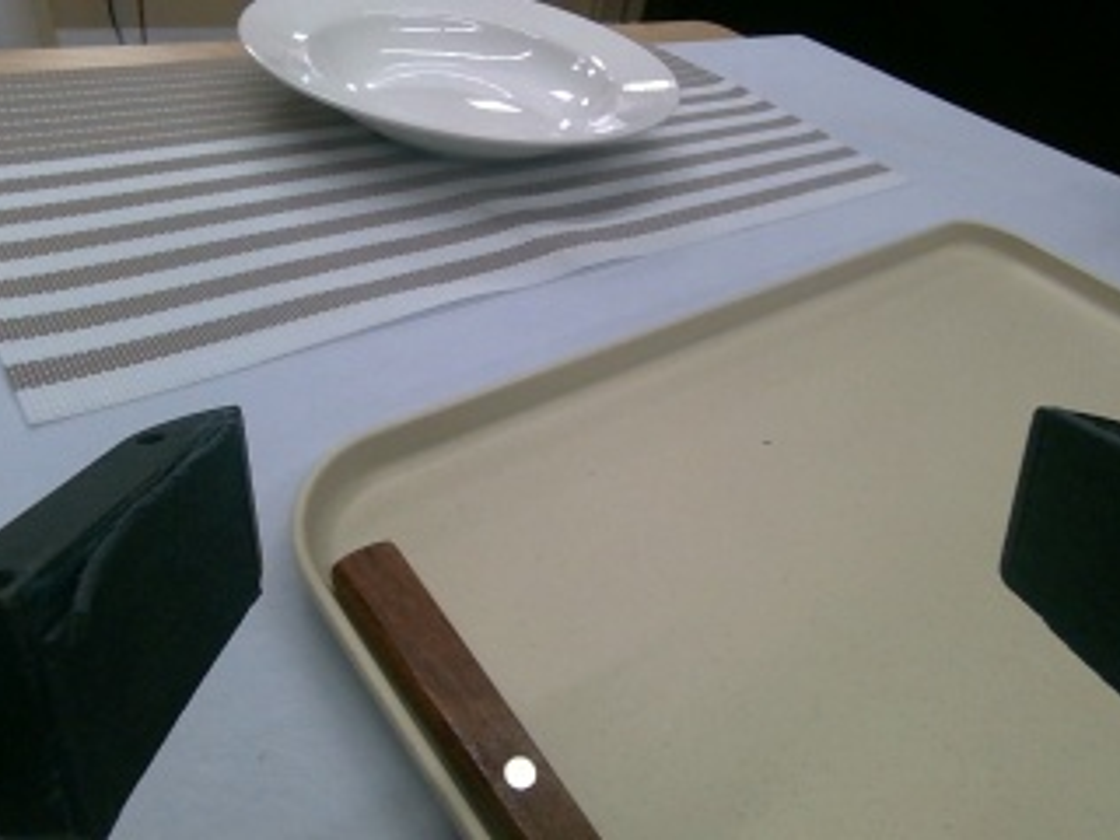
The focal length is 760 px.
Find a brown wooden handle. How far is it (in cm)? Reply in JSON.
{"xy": [481, 736], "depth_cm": 14.4}
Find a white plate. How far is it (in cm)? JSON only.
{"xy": [474, 78], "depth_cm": 42.0}
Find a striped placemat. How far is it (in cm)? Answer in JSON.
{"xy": [190, 229], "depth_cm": 27.7}
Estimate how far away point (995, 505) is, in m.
0.241
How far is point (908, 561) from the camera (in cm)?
21.6
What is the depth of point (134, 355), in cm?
22.4
